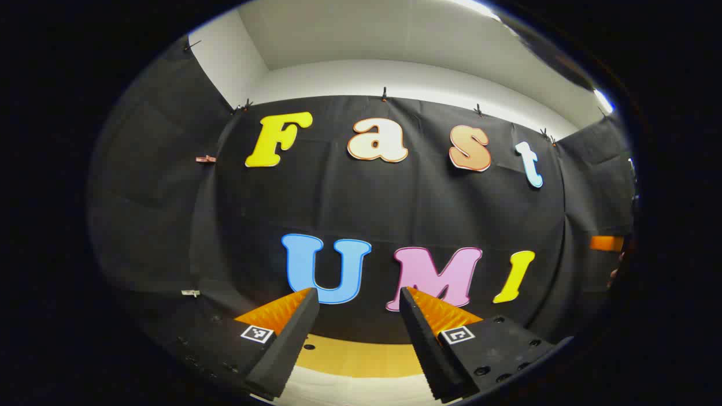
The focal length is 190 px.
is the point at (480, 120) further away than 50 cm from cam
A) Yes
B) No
A)
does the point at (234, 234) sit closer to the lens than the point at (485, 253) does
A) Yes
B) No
B)
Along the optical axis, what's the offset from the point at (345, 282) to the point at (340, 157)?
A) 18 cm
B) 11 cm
B)
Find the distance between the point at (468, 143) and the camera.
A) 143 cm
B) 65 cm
B)
